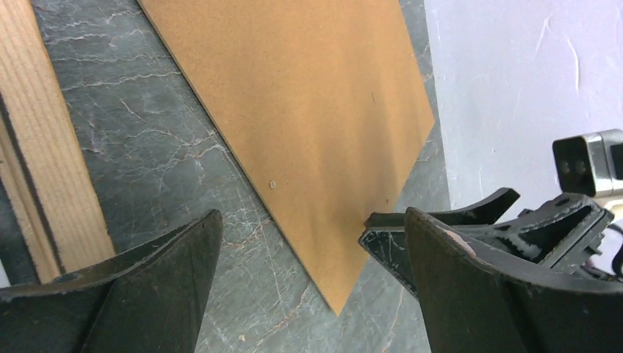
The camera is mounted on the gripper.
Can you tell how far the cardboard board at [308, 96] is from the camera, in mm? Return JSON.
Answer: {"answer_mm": 232}
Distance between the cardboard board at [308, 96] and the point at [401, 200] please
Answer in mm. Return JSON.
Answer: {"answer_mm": 172}
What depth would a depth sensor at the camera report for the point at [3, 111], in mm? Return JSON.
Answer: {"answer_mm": 96}
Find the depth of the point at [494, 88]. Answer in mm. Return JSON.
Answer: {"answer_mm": 450}
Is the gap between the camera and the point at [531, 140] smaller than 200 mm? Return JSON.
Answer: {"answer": false}
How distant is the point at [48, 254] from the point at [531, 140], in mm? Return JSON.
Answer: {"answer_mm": 513}
